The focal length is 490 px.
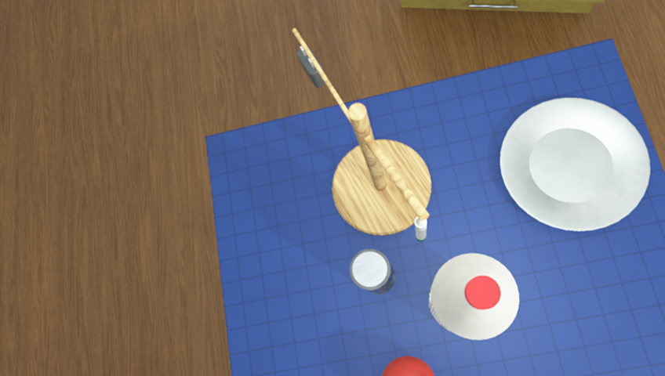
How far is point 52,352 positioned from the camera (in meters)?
1.655

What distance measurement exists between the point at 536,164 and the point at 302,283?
1.345ft

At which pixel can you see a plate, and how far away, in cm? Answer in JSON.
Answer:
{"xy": [575, 164], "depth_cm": 74.6}

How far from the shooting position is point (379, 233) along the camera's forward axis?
0.763 m

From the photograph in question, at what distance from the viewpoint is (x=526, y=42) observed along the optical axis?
1634mm

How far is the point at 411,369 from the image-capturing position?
65.7 centimetres

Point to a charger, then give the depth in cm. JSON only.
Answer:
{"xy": [310, 67], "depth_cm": 65.1}

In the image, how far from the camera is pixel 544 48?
161.8 cm

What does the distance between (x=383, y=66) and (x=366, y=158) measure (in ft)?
3.798

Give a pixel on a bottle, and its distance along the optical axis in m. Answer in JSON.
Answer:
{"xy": [474, 297], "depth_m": 0.434}

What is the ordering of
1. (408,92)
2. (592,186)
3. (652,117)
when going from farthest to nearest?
(652,117) → (408,92) → (592,186)

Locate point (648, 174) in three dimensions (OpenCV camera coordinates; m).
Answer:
(0.460, -0.020, 0.712)

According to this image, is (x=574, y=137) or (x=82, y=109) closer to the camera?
(x=574, y=137)

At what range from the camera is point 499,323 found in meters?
0.481

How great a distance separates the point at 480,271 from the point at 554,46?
139.7 centimetres

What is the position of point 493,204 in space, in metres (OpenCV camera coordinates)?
(0.249, 0.026, 0.756)

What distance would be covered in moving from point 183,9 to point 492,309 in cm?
182.6

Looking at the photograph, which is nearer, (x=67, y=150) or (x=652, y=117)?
(x=652, y=117)

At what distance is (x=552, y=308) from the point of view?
2.314ft

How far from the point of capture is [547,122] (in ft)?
2.507

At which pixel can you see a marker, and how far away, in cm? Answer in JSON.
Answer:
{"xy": [420, 229], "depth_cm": 56.0}
